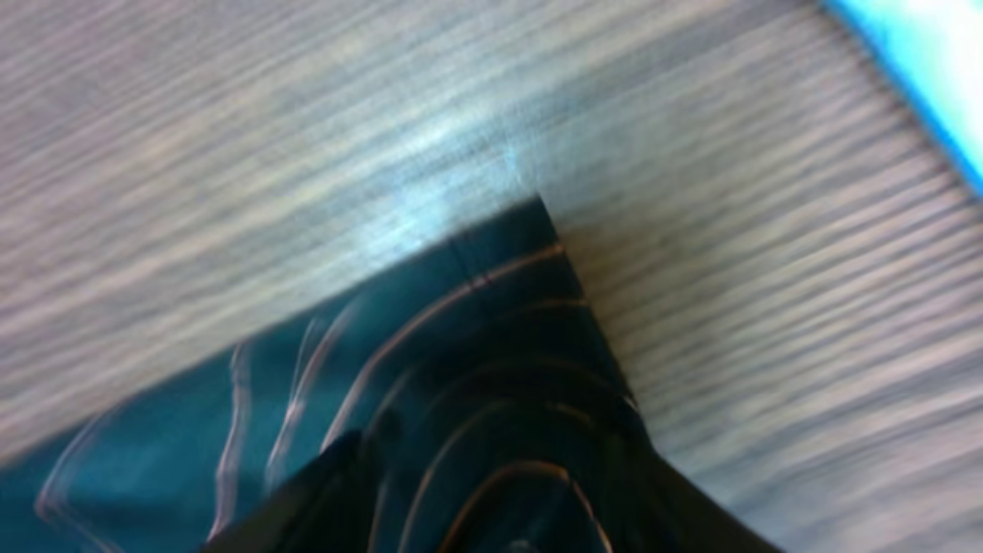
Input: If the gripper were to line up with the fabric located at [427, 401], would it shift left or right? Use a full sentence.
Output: To line up with the fabric located at [427, 401], the gripper must shift left.
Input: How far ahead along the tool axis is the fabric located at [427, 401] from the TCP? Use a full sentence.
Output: The along-axis distance from the fingertips to the fabric located at [427, 401] works out to 1.6 centimetres.
